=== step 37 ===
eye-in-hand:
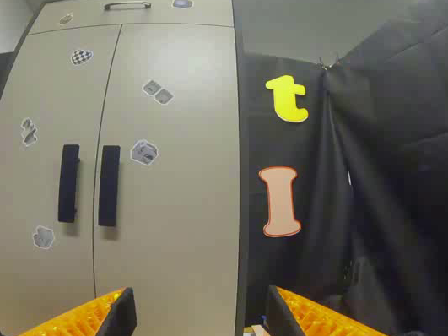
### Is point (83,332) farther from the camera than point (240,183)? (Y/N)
N

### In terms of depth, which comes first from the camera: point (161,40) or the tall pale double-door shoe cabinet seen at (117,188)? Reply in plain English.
The tall pale double-door shoe cabinet seen at (117,188).

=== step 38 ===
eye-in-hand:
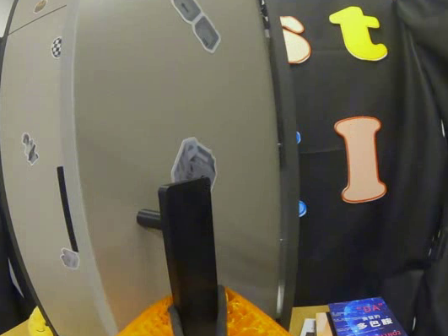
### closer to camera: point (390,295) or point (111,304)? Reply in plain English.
It looks like point (111,304) is nearer.

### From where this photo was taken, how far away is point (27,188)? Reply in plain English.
The camera is 38.5 cm from point (27,188).

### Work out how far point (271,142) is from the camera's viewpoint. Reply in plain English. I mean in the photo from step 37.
Roughly 117.4 cm.

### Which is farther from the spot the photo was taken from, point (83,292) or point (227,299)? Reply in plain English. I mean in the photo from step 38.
Point (83,292) is the farther one.

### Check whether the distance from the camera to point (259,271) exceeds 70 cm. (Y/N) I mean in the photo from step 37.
Y

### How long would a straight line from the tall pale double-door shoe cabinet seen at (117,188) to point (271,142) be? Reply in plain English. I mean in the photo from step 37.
My estimate is 87.1 cm.

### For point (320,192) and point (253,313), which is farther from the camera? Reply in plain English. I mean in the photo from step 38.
Point (320,192), by depth.

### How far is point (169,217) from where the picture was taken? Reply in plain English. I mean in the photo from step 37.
Somewhere near 43.5 cm.

